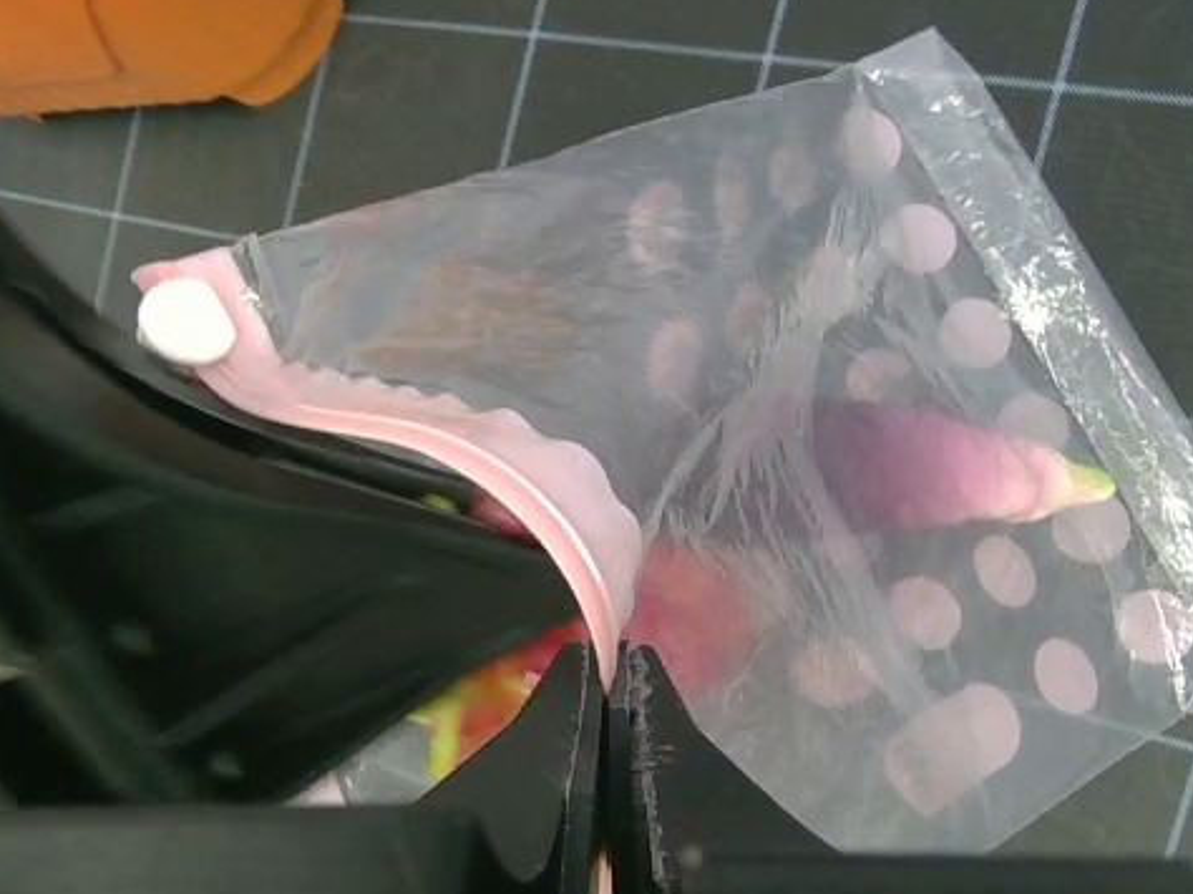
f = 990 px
[INFO] the white slider at x=182, y=323 breadth: 14 millimetres
[INFO] estimated depth of the white slider at x=182, y=323: 147 millimetres
